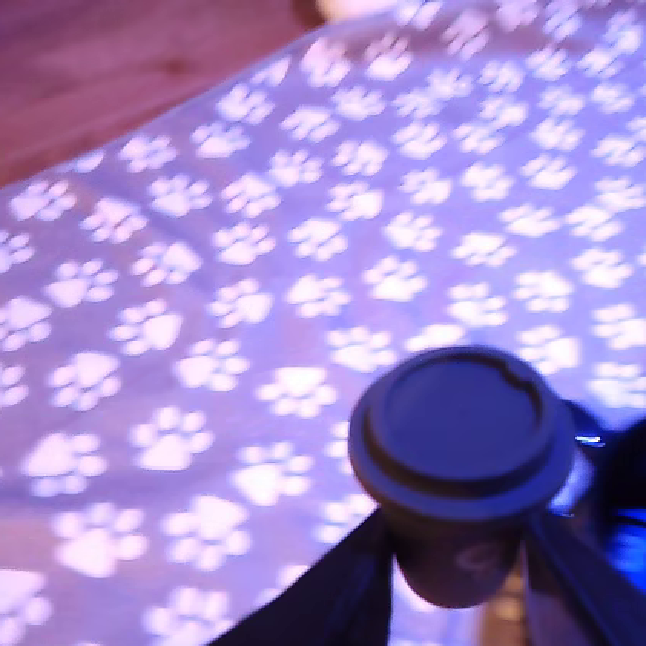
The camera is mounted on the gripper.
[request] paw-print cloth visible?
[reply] Yes
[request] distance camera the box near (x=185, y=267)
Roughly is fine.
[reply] I can't see the box here.
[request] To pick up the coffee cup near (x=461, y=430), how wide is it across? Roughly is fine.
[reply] I'd estimate 3 cm.
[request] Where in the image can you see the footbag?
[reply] I'd need a view that shows the footbag, and this one doesn't.
